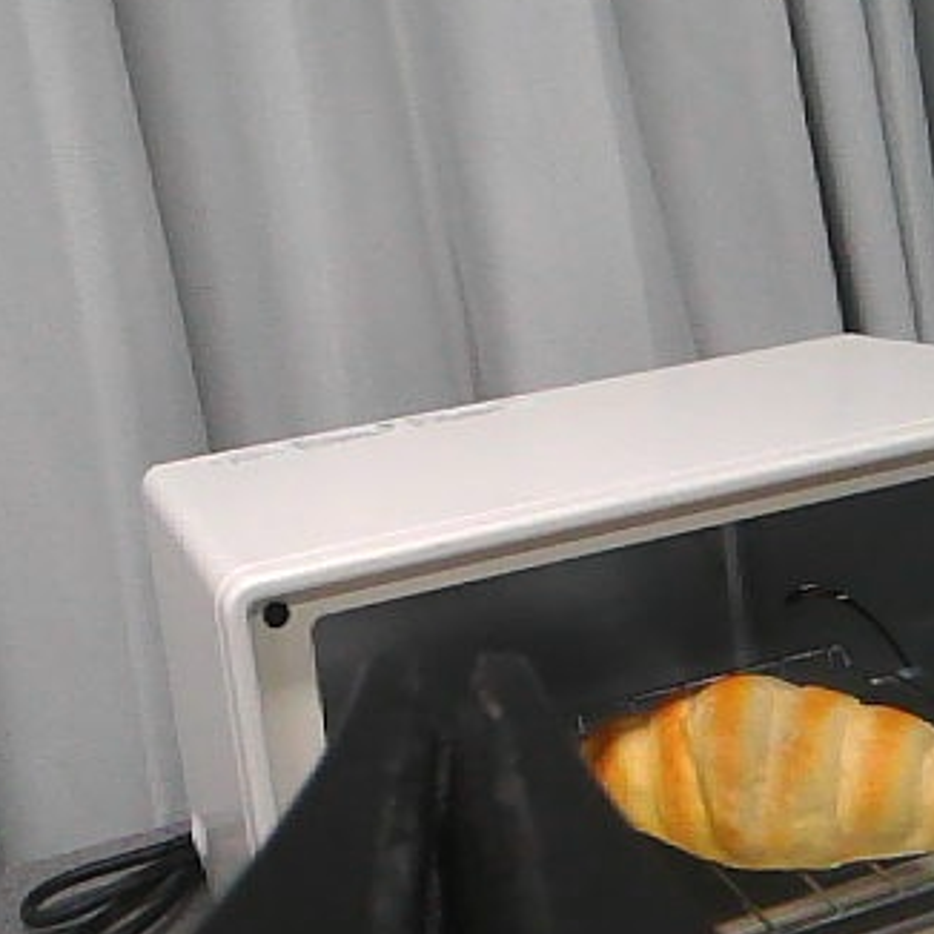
To center the golden-brown ridged bread on the tool axis, the gripper moves 10.5 cm to the right and 21.1 cm down.
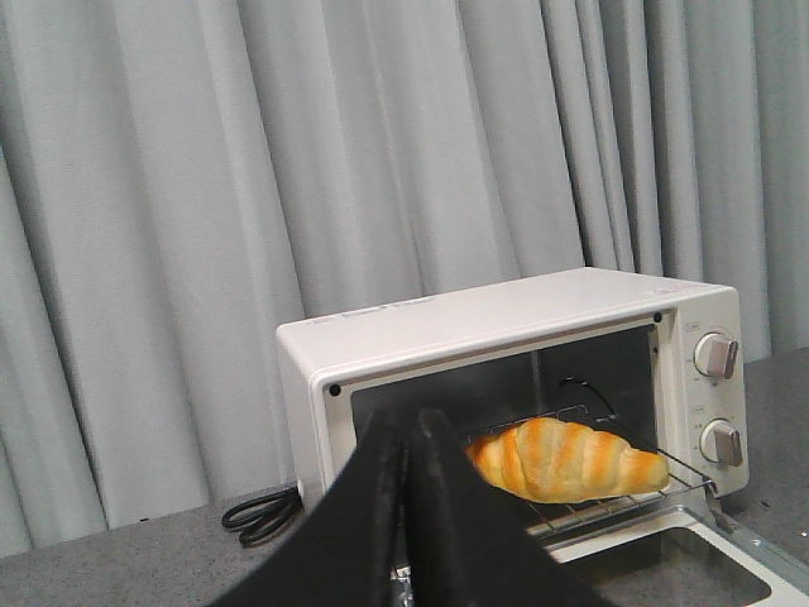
To center the golden-brown ridged bread on the tool axis, the gripper moves 10.7 cm to the right and 21.1 cm down.
